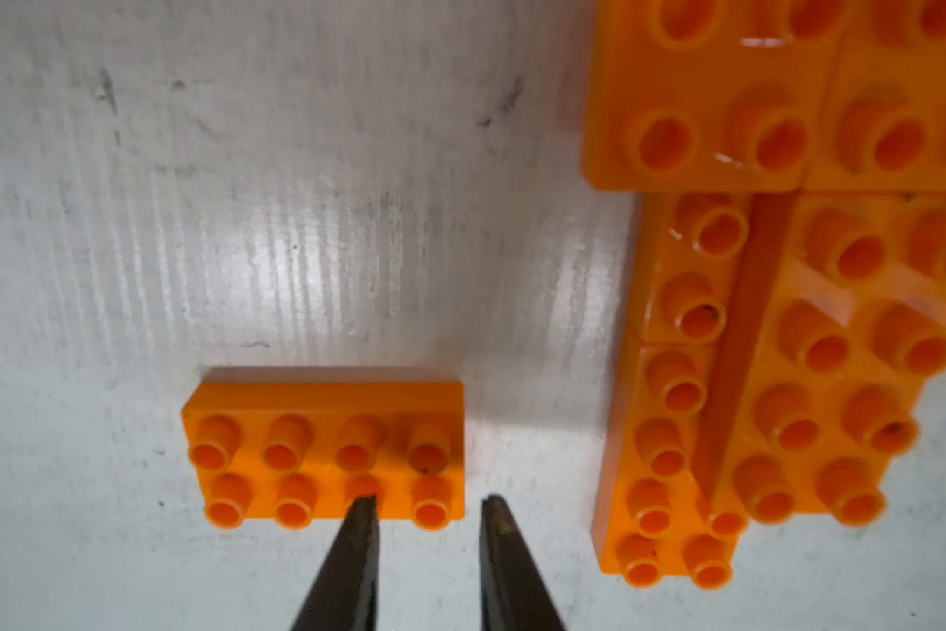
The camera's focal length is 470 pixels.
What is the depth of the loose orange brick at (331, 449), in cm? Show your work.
Real size: about 6.2 cm
Edge pixels: (188, 449), (463, 450)
Size in pixels = sqrt((463 - 188)^2 + (450 - 449)^2) = 275 px
Depth = focal length * real size / size in pixels = 470 * 6.2 / 275 = 10.6 cm
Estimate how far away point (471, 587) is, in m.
0.136
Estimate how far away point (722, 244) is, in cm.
8.3
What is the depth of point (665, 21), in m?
0.068
